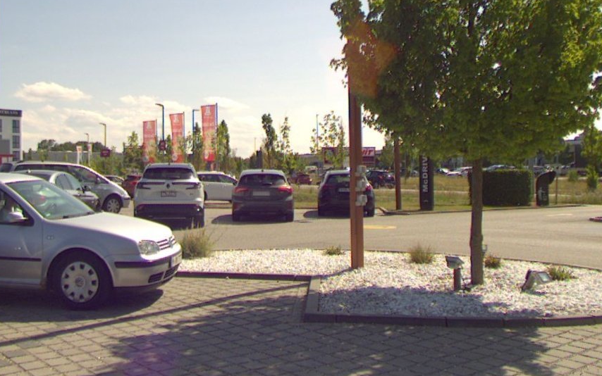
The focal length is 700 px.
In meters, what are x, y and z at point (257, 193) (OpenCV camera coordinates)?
(-1.25, 0.13, 19.58)

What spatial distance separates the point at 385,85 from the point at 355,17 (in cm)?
92

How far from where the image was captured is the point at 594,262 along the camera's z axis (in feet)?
36.5

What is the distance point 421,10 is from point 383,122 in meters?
1.28

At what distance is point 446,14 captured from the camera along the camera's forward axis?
814 cm

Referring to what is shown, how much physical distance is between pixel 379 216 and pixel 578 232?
250 inches

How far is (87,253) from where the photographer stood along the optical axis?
7106mm

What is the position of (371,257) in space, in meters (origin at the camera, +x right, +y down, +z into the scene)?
(1.04, 1.02, 10.99)

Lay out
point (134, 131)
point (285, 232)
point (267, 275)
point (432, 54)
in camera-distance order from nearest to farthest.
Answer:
point (432, 54)
point (267, 275)
point (285, 232)
point (134, 131)

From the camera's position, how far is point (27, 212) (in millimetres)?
8485

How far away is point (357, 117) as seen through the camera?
989cm

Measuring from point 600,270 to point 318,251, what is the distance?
13.4 feet

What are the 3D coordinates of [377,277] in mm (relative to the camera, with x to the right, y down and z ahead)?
(928, 1085, 9091)

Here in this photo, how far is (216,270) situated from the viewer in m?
9.56

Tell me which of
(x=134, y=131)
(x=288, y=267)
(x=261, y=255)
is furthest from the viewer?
(x=134, y=131)

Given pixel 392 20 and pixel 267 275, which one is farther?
pixel 267 275

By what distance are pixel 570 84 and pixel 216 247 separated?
263 inches

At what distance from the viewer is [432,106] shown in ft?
26.7

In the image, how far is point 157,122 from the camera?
63.6m

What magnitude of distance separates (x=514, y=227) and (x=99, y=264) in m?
12.5

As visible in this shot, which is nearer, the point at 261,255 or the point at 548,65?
the point at 548,65

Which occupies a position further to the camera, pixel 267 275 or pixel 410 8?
pixel 267 275

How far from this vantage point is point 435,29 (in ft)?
25.9
